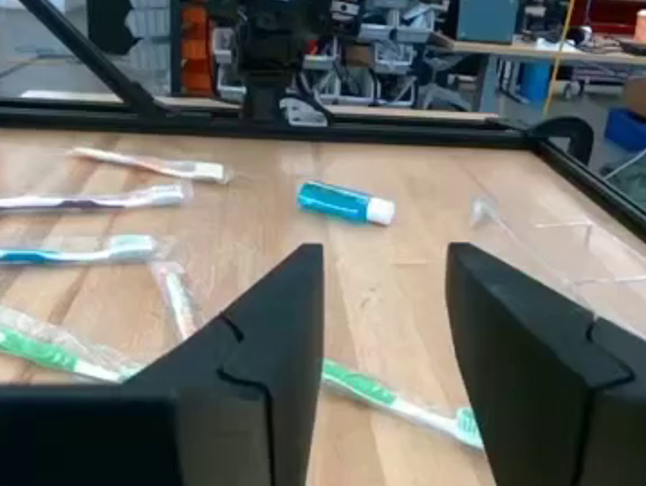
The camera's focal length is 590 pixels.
What distance along the pointing axis separates the jaws from the toothbrush at pixel <347, 380>? Measure in mm.
Answer:
171mm
